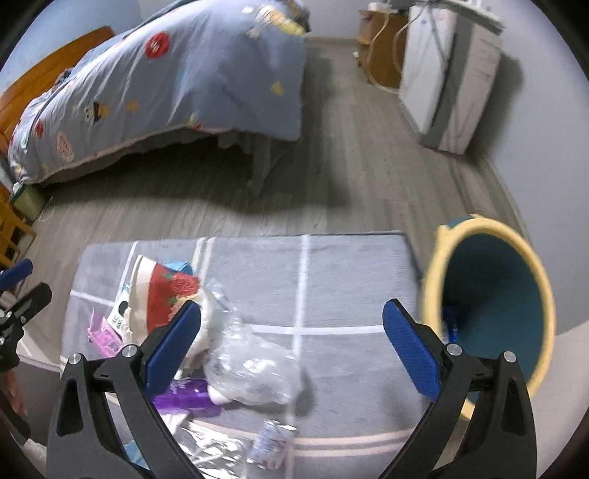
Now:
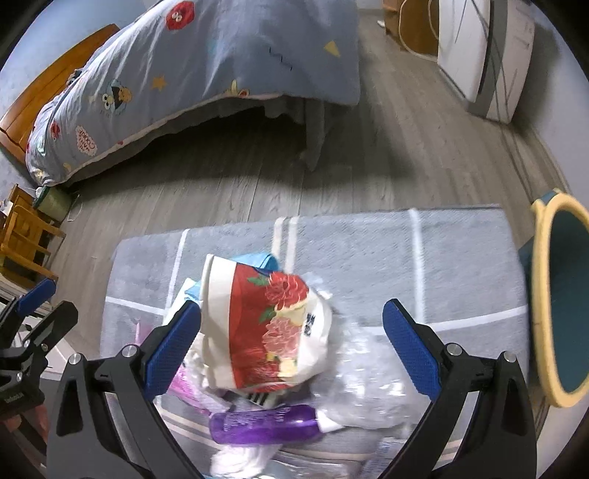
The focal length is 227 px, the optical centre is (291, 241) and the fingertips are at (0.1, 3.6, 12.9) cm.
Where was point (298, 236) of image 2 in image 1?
[212, 252]
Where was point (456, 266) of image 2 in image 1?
[338, 283]
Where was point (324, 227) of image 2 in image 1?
[232, 246]
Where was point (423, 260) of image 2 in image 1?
[306, 276]
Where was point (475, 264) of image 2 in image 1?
[359, 281]
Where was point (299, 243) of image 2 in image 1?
[212, 258]
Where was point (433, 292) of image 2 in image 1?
[311, 302]
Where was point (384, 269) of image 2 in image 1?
[271, 281]
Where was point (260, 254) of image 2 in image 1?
[180, 263]
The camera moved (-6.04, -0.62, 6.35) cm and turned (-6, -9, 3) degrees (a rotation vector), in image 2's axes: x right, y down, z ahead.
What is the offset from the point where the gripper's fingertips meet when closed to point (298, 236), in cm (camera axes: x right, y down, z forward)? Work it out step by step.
Same point in image 1: (212, 252)
Lens distortion: too large to triangulate
Depth ≈ 21.3 cm
Right of the camera = (x − centre x) × depth / focal length = (298 − 291) × 21.3 / 227 = 0.7 cm
Down from the camera = (y − centre y) × depth / focal length = (236 − 241) × 21.3 / 227 = -0.5 cm
From the fingertips = (right, down, depth) − fingertips = (0.7, -0.5, 21.3) − (0.1, 3.6, 12.9) = (0.6, -4.1, 8.4) cm
Between the fingers? no
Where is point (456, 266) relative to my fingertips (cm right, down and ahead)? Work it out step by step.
Same point in image 1: (338, 283)
Lens distortion: too large to triangulate
Depth ≈ 16.3 cm
Right of the camera ≈ 14.8 cm
Down from the camera ≈ 2.3 cm
From the fingertips = (right, down, depth) − fingertips = (14.8, 2.3, 16.3) − (0.1, 3.6, 12.9) = (14.7, -1.3, 3.4) cm
Between the fingers? no
